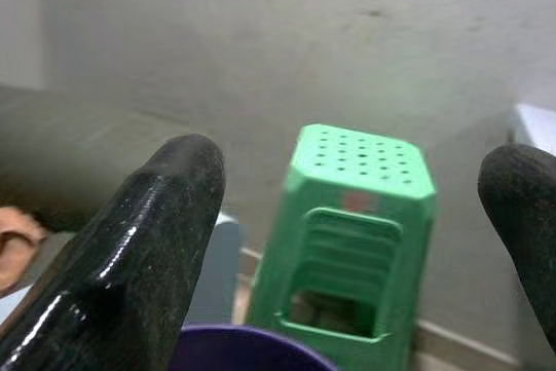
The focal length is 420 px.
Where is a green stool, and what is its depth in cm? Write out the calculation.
Location: (337, 276)
Opposite edges: (272, 237), (422, 264)
Span in pixels = √((422 − 272)² + (264 − 237)²) = 152 px
Actual span ≈ 27.9 cm
Depth = focal length × actual span ÷ span in pixels = 420 × 27.9 ÷ 152 = 77.1 cm
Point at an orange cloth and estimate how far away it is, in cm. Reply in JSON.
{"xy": [17, 235], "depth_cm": 60.6}
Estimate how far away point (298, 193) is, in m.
0.733
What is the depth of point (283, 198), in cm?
74.1
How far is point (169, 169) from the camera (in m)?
0.077
